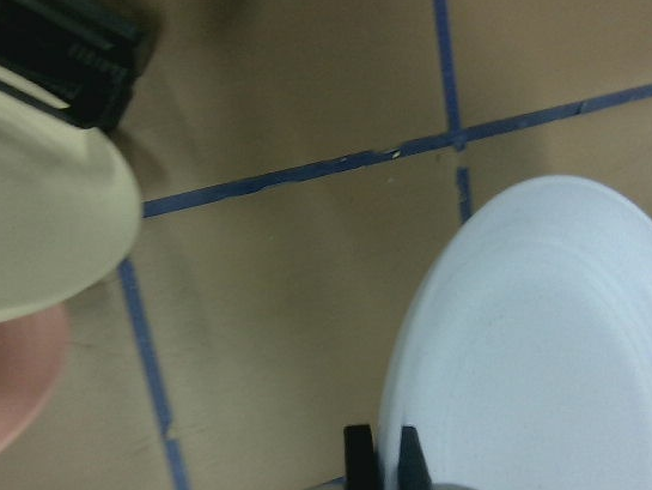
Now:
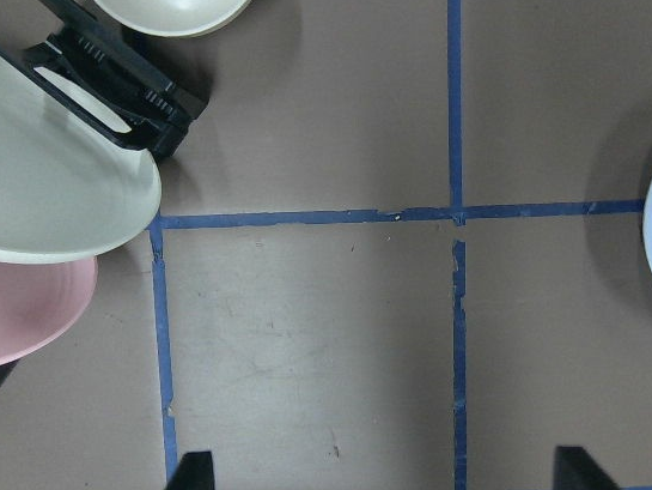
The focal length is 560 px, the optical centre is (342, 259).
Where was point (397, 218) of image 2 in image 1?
[396, 155]
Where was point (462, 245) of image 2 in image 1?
[465, 171]
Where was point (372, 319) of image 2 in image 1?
[384, 273]
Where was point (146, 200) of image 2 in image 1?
[115, 192]
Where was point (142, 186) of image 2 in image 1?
[102, 174]
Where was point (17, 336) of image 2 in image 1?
out of view
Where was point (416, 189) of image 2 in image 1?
[412, 121]
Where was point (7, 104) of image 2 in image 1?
out of view
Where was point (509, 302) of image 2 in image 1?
hidden
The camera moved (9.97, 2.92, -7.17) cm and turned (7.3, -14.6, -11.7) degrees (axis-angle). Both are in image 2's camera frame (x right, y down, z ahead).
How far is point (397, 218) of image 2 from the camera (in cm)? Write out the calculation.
Match in image 1: (396, 155)
Lens distortion: small
Without the rotation = (396, 155) rotated by (-7.3, 14.6, 11.7) degrees = (558, 252)
Parallax in x = 558 − 397 = 161 px
Pixels from centre = 558 − 342 = 216 px
Depth = (focal length × move right − pixels from centre × move ahead) ÷ parallax = (560 × 9.97 − 216 × (-7.17)) ÷ 161 = (5583.2 − (-1548.72)) ÷ 161 = 7131.92 ÷ 161 = 44.3 cm
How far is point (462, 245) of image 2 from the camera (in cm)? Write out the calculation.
Match in image 1: (465, 171)
Lens distortion: small
Without the rotation = (465, 171) rotated by (-7.3, 14.6, 11.7) degrees = (634, 282)
Parallax in x = 634 − 462 = 172 px
Pixels from centre = 634 − 342 = 292 px
Depth = (focal length × move right − pixels from centre × move ahead) ÷ parallax = (560 × 9.97 − 292 × (-7.17)) ÷ 172 = (5583.2 − (-2093.64)) ÷ 172 = 7676.84 ÷ 172 = 44.6 cm
